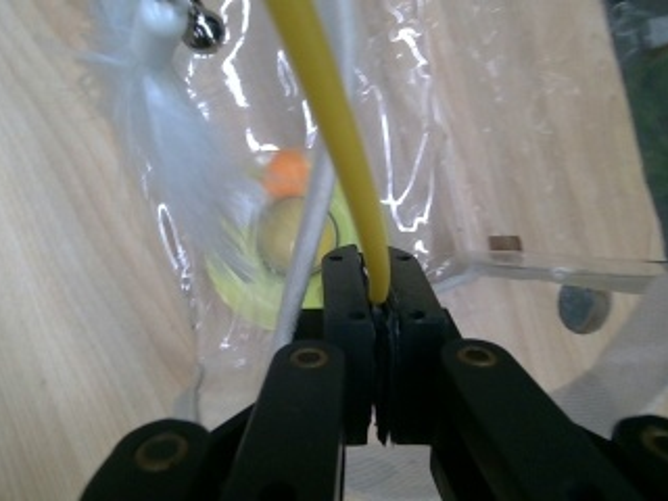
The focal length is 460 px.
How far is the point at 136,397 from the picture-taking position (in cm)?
26.3

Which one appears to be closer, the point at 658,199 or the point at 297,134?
the point at 297,134

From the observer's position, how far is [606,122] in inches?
13.49

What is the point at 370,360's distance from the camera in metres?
0.079

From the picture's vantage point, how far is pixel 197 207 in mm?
267

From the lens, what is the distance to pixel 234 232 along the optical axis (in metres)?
0.273

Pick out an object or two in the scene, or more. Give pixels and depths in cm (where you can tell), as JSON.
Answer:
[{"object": "small bell", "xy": [207, 32], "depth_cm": 26.2}, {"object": "thin yellow rod", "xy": [324, 115]}, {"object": "orange ball", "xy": [287, 172], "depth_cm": 27.8}, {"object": "white feather", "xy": [163, 136], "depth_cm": 26.1}, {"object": "yellow-green ring", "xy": [243, 284]}]

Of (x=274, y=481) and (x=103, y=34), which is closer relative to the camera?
(x=274, y=481)

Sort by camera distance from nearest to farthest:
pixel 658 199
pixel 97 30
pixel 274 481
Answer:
1. pixel 274 481
2. pixel 97 30
3. pixel 658 199

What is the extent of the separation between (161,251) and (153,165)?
0.163ft

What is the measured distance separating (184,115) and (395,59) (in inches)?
5.45

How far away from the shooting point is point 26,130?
0.242m

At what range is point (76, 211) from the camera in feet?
0.822

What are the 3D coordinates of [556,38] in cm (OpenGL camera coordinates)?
(16.1, 15.4, -32.8)

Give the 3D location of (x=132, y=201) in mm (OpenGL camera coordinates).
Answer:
(-115, 28, -258)

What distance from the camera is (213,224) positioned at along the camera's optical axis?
27.0 centimetres
